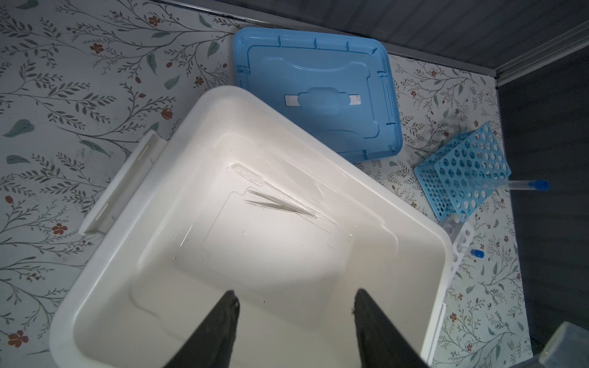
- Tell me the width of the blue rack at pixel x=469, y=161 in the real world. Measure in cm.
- 20.8cm
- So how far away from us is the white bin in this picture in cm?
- 35.2cm
